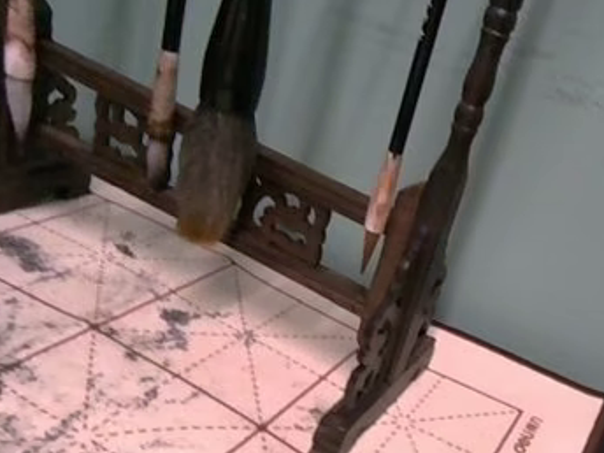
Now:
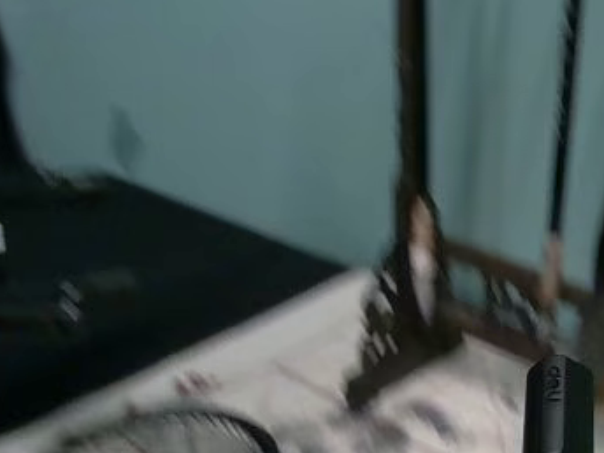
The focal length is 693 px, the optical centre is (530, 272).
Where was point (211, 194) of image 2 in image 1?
out of view
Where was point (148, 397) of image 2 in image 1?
out of view
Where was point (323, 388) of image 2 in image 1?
out of view
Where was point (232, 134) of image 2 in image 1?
out of view
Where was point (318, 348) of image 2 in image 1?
out of view
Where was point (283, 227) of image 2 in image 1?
out of view
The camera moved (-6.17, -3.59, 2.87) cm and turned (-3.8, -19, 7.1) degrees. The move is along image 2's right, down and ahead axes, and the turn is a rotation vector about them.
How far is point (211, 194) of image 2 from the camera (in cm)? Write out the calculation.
Match in image 1: out of view, so can't triangulate
Depth by eye ≈ 71.1 cm
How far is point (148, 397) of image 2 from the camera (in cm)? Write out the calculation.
Match in image 1: out of view, so can't triangulate
Depth by eye ≈ 44.5 cm
